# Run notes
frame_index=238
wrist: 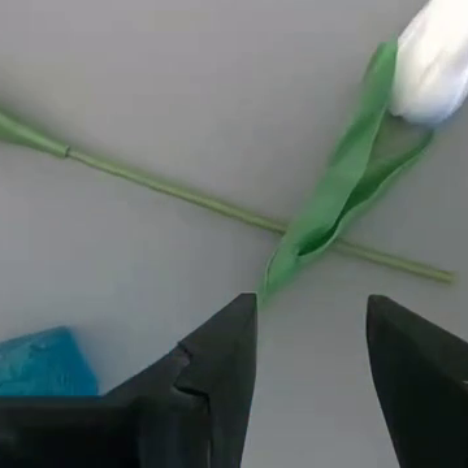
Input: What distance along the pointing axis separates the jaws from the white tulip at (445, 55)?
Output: 5.0 centimetres more.
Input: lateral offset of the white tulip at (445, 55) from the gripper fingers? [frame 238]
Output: Best guess: 4.4 centimetres right.
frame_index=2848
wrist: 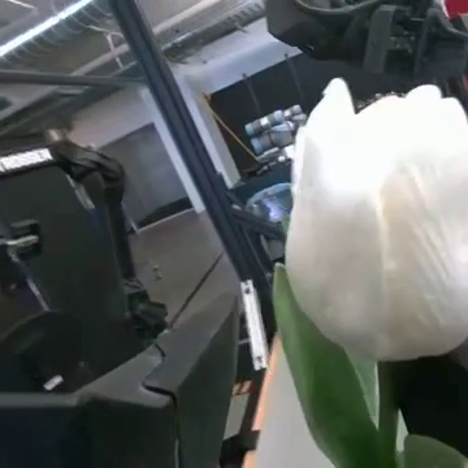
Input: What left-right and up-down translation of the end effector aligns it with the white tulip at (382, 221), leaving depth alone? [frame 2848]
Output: 0.7 centimetres right and 3.4 centimetres up.
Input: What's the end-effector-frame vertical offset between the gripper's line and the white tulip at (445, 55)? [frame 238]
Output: Jog 6.3 centimetres up.
